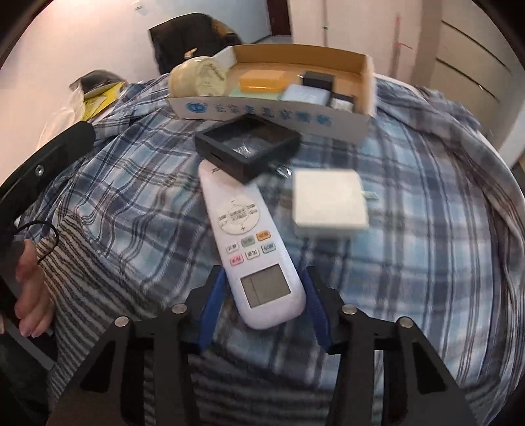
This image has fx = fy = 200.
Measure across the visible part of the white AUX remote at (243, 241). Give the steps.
Actual size ~ 3.9 cm
Edges: (218, 250), (277, 230)
Size in the image = sqrt((277 - 218)**2 + (250 - 230)**2) = 62 px
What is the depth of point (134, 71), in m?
1.152
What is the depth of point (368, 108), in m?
0.145
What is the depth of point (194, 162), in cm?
17.7
